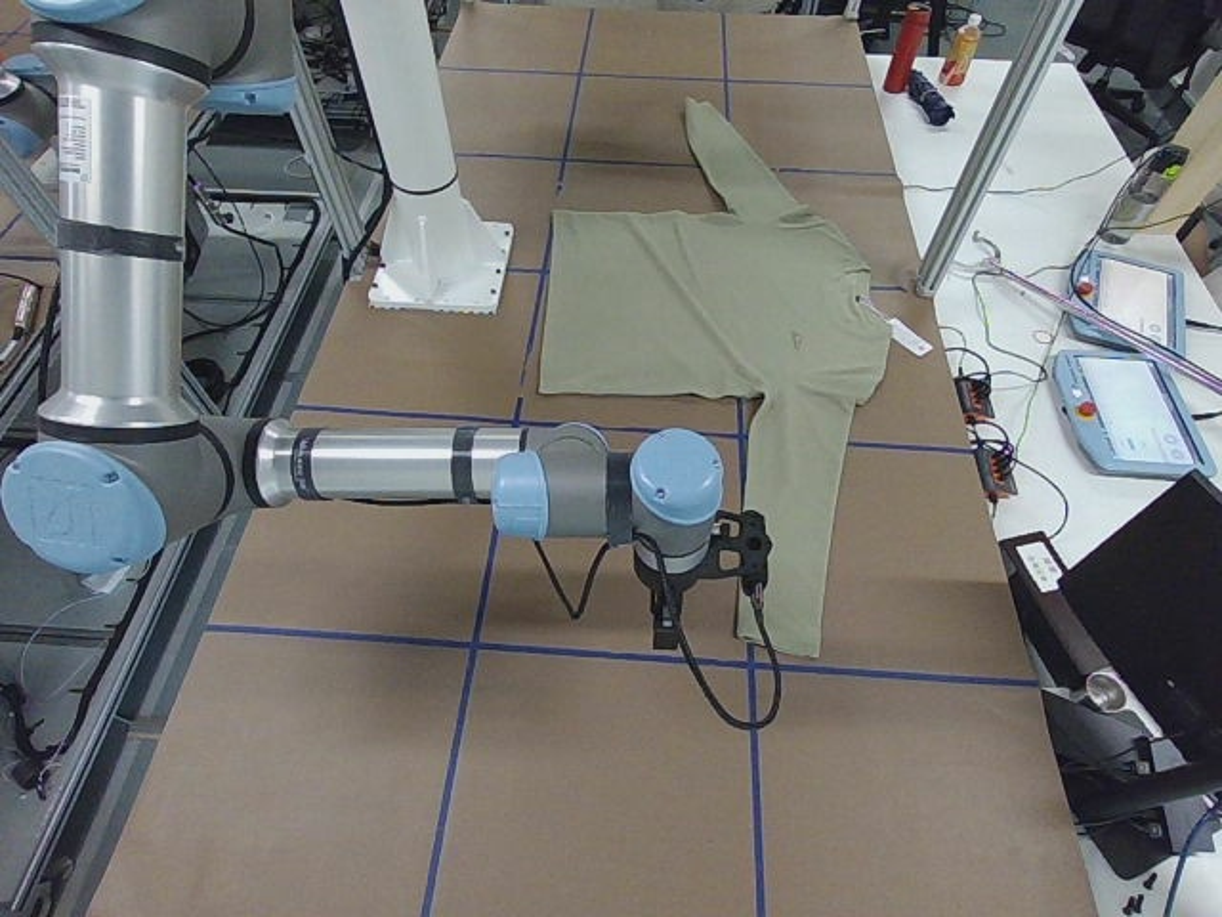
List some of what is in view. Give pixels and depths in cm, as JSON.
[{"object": "red cylindrical bottle", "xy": [909, 42], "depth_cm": 196.2}, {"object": "black monitor", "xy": [1133, 627], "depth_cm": 90.2}, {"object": "metal reaching stick", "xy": [1024, 287], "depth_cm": 160.5}, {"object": "orange drink bottle", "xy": [963, 50], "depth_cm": 203.8}, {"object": "folded dark blue umbrella", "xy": [921, 88], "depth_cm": 204.2}]
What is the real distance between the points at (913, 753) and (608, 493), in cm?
65.0
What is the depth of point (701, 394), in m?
1.287
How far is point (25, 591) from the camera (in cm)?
184.2
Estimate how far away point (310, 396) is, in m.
1.276
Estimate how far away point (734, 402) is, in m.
1.276
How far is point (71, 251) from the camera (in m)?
0.549
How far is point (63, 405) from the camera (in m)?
0.565
